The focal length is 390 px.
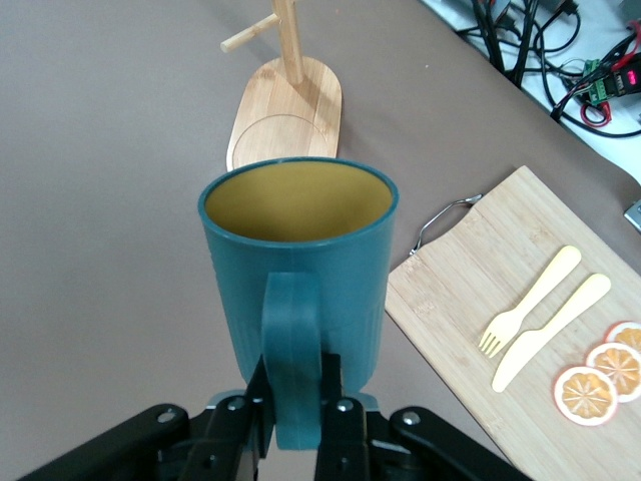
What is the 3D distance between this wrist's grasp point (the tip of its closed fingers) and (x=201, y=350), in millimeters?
308

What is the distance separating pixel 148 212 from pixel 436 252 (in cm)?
35.2

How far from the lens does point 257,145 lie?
49.0cm

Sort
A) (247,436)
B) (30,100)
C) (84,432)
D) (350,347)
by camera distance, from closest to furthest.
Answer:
(247,436) → (350,347) → (84,432) → (30,100)

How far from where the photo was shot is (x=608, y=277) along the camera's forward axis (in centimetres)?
42.1

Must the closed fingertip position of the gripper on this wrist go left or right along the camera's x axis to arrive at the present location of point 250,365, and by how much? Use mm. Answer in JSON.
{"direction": "left", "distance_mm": 21}

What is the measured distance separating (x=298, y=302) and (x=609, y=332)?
0.42 meters

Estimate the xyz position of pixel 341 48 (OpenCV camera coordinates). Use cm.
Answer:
(2.4, -27.1, 53.4)

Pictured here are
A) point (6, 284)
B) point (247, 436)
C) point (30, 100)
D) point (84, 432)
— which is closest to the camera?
point (247, 436)

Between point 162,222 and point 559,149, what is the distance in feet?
1.64

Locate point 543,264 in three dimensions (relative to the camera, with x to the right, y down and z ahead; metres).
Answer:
(0.244, 0.021, 0.428)

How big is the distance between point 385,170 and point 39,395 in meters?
0.48

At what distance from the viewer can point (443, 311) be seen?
1.380 feet

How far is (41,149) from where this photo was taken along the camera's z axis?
1.688ft

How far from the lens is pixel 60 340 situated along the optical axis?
44.8cm

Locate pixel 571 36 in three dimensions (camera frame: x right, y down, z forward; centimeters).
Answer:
(33.8, -28.4, 52.6)

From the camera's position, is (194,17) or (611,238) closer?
(611,238)

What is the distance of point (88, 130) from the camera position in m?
0.52

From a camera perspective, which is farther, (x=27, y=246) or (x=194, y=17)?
(x=194, y=17)

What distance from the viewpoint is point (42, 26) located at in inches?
22.33

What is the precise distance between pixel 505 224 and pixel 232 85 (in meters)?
0.39

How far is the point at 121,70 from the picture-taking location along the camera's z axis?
0.54m

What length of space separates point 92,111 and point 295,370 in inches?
21.76

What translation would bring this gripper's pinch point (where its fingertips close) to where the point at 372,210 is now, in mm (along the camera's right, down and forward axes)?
(32, -77, 10)

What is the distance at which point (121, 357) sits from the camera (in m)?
0.44

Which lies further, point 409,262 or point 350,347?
point 409,262

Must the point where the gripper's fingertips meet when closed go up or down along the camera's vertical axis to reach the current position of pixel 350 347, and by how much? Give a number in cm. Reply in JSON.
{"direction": "up", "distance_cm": 1.9}
